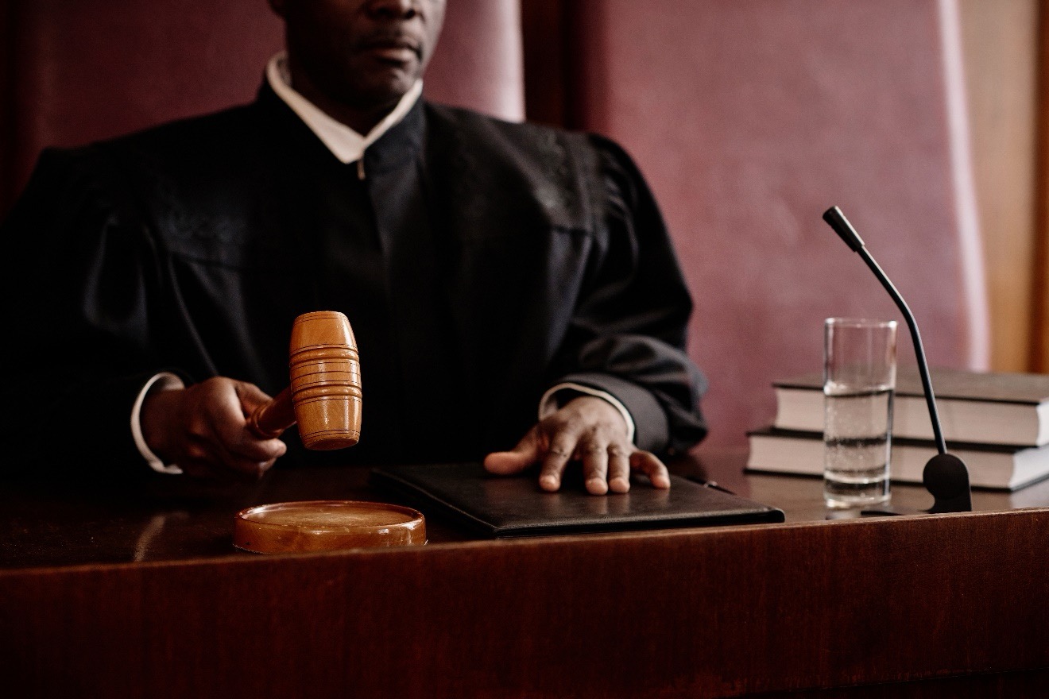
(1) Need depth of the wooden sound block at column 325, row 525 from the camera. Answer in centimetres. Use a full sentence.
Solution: The range from the camera to the wooden sound block at column 325, row 525 is 100.7 cm.
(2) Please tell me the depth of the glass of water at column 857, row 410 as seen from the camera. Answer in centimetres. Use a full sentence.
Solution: The glass of water at column 857, row 410 is at a depth of 122.0 cm.
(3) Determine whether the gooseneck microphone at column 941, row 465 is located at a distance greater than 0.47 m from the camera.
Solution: Yes
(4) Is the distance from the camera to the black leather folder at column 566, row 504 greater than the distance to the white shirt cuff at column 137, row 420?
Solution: No
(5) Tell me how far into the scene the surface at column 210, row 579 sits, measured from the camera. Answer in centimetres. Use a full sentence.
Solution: Looking through the camera, the surface at column 210, row 579 is about 91.7 cm away.
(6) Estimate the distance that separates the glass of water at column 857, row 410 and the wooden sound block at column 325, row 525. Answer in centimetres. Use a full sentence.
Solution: From the glass of water at column 857, row 410 to the wooden sound block at column 325, row 525 it is 41.8 cm.
